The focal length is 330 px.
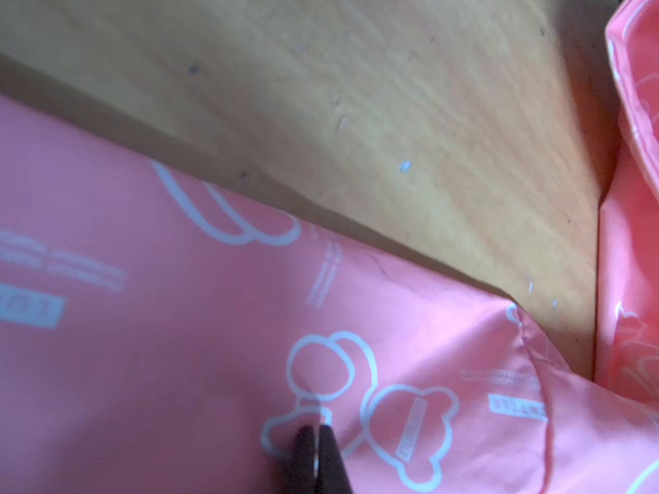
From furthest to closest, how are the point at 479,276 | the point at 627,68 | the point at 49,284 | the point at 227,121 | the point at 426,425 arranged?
1. the point at 627,68
2. the point at 479,276
3. the point at 426,425
4. the point at 227,121
5. the point at 49,284

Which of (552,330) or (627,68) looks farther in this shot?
(627,68)

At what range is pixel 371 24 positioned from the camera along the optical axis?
0.118 meters

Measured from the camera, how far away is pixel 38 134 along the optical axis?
63mm

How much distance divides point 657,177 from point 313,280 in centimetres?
21.0

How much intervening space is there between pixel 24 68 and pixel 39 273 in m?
0.041

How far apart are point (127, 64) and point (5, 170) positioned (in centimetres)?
3.5

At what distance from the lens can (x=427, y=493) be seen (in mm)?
105

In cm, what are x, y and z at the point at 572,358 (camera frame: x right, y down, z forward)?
(12.9, 5.6, 18.8)

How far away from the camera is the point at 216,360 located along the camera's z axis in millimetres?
80

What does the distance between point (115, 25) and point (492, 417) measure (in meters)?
0.160

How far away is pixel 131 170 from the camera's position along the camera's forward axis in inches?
2.85

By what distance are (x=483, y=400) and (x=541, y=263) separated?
3.23 inches

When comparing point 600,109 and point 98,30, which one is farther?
point 600,109

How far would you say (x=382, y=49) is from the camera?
120 millimetres

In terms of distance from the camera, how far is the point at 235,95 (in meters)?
0.090

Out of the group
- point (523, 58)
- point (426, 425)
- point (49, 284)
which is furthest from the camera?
point (523, 58)

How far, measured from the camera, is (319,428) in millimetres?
90

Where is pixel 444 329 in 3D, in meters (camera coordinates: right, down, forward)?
(0.041, 0.029, 0.126)

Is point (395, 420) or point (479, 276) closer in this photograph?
point (395, 420)

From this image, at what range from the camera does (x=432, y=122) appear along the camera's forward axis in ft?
0.436

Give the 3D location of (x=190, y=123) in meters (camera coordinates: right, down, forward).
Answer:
(-0.036, -0.030, 0.083)

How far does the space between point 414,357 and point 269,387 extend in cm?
5.4
